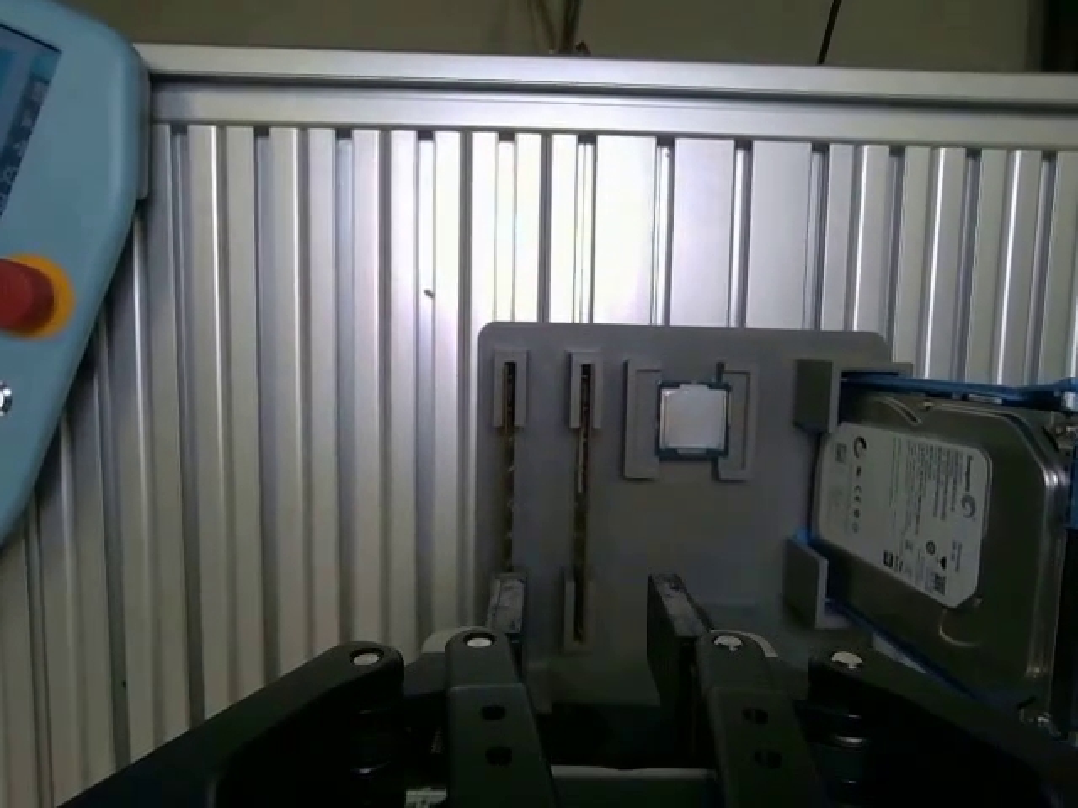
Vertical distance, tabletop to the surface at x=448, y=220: 0 centimeters
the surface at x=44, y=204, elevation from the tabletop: 3 centimeters
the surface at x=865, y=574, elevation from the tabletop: 6 centimeters
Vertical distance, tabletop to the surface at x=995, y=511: 13 centimeters
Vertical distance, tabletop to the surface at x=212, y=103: 0 centimeters
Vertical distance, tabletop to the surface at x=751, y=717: 25 centimeters
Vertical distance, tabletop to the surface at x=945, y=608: 11 centimeters
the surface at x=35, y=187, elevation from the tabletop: 3 centimeters
